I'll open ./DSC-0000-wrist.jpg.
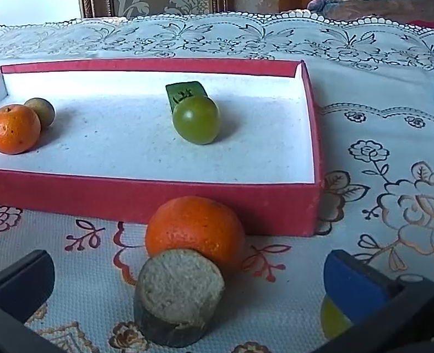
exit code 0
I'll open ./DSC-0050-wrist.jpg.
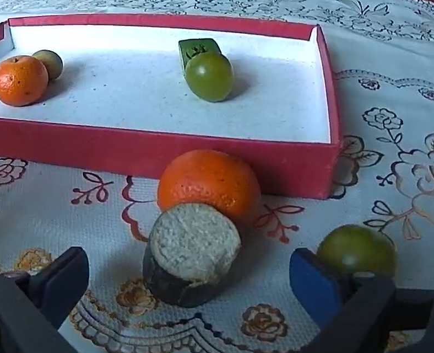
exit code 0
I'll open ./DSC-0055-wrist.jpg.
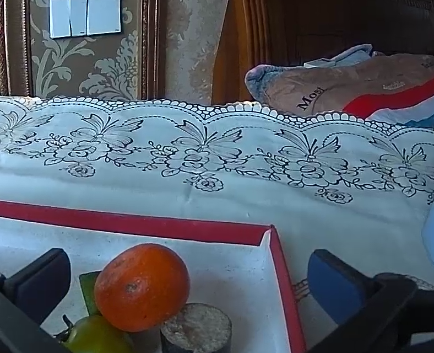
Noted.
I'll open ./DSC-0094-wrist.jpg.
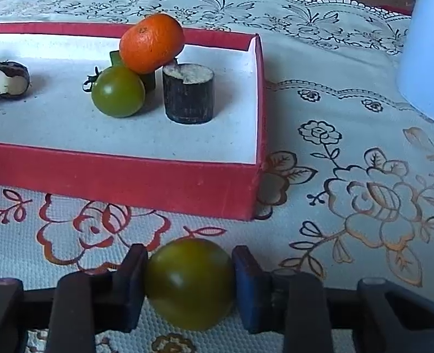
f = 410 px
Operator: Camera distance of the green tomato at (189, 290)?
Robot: 12.2 cm
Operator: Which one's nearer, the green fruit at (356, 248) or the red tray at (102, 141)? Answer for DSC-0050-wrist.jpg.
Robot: the green fruit
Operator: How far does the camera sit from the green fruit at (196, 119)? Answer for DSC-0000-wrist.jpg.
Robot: 27.1 cm
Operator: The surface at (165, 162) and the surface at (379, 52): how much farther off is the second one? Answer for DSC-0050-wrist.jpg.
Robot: 16.4 cm
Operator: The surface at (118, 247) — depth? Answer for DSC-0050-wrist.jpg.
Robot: 17.9 cm
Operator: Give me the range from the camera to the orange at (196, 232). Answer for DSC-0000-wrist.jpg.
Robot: 16.6 cm
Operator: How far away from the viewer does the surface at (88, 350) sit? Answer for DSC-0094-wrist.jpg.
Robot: 6.3 cm
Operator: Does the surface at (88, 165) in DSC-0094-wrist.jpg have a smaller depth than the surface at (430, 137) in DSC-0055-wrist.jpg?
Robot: yes
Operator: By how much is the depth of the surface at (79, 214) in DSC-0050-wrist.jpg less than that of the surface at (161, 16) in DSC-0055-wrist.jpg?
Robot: 79.0 cm
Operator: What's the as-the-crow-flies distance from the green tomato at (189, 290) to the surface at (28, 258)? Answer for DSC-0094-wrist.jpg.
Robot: 8.8 cm
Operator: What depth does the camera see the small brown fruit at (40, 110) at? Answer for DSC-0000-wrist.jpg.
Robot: 30.6 cm
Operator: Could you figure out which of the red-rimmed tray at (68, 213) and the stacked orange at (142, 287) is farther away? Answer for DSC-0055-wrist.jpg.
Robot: the red-rimmed tray
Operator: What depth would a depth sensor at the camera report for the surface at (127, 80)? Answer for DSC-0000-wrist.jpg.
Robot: 36.6 cm
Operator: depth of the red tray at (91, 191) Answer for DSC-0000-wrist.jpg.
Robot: 20.8 cm
